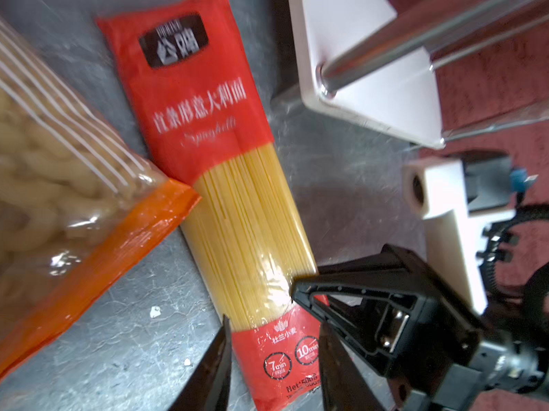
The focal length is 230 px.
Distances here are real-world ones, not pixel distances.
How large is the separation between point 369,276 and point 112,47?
0.728ft

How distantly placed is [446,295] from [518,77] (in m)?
0.67

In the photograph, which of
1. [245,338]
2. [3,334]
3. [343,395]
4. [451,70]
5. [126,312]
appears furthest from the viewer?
[451,70]

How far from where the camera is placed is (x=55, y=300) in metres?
0.11

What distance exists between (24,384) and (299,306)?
0.502 feet

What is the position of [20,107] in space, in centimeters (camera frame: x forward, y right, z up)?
(9.8, -10.7, 3.9)

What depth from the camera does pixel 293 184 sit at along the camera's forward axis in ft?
0.87

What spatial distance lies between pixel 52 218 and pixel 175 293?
0.09 meters

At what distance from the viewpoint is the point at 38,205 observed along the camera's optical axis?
0.10 m

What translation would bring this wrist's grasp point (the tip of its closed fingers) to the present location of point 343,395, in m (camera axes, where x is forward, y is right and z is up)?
(-0.032, 0.019, 0.003)

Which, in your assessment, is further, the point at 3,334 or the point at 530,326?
the point at 530,326

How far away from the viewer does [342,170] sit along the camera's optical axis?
34.4 cm

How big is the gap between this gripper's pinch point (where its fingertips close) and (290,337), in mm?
89

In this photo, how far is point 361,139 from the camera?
1.294 feet

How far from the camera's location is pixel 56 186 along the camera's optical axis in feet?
0.35

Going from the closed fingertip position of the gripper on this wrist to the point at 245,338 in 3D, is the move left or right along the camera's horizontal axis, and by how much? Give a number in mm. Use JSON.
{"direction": "left", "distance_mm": 20}

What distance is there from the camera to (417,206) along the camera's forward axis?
0.15 metres

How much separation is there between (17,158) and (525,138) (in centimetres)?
79.7

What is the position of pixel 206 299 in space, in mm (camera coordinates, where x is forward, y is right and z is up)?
(183, -53, -69)

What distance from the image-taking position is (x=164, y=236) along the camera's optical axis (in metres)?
0.15

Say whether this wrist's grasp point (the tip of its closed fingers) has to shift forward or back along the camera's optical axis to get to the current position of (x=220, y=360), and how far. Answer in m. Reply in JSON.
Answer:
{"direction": "back", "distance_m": 0.019}

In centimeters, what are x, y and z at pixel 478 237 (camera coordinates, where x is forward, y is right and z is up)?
(14.0, 12.4, -1.8)

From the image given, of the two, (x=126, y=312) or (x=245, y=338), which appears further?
(x=245, y=338)

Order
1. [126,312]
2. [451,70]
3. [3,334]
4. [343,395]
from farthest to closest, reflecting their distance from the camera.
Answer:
[451,70] > [126,312] > [3,334] > [343,395]

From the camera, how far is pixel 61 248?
10.8 centimetres

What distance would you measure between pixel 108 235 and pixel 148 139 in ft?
0.22
